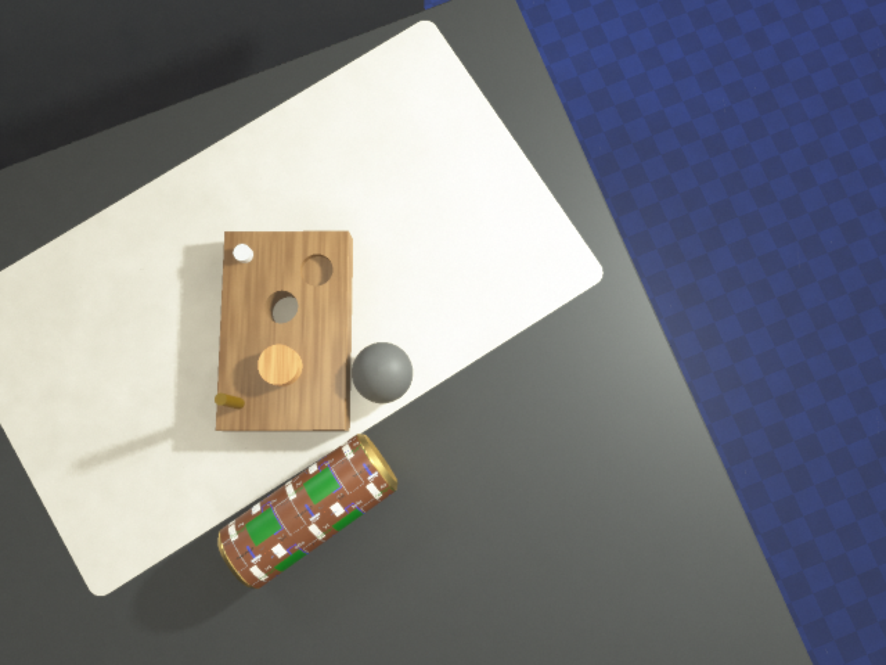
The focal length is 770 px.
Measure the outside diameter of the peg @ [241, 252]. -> 14 mm
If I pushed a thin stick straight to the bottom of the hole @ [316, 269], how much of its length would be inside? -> 7 mm
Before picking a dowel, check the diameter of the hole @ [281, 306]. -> 27 mm
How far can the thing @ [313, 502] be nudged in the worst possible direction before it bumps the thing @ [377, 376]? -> 26 mm
